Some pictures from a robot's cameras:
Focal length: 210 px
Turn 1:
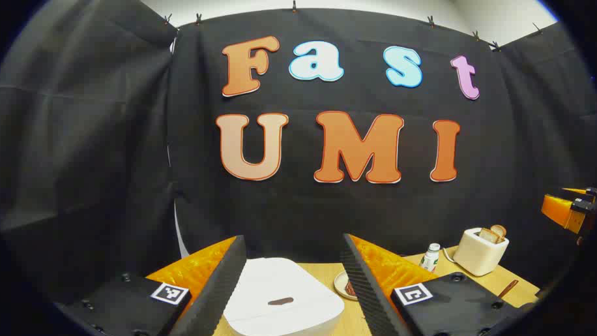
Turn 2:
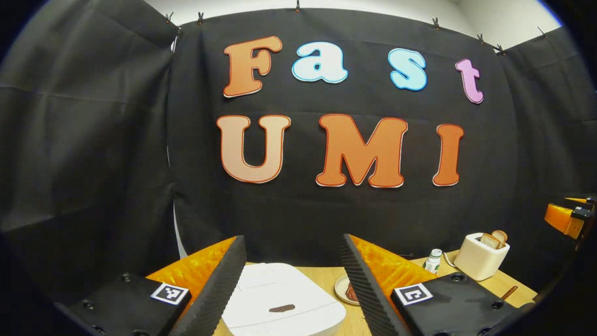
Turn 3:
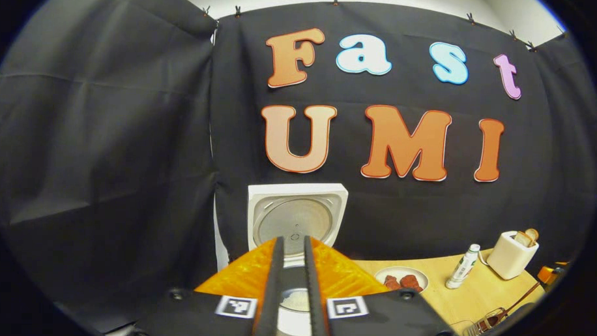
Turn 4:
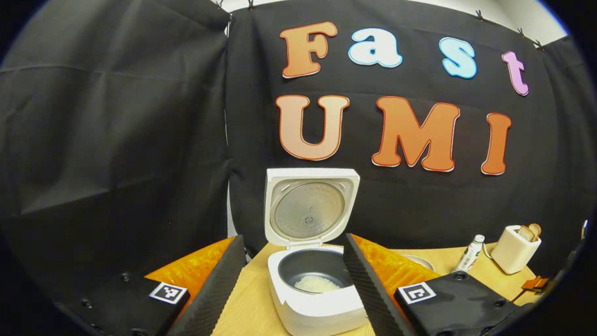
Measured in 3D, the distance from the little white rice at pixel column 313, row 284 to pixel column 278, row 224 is 23.9 cm.
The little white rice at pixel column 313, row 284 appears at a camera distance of 50.9 cm.
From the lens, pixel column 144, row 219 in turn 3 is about 60.3 cm away.
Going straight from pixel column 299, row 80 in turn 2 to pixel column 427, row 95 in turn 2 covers 59.4 cm.
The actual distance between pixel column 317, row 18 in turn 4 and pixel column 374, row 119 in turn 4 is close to 66.5 cm.
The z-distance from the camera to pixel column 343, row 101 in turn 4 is 81.9 cm.
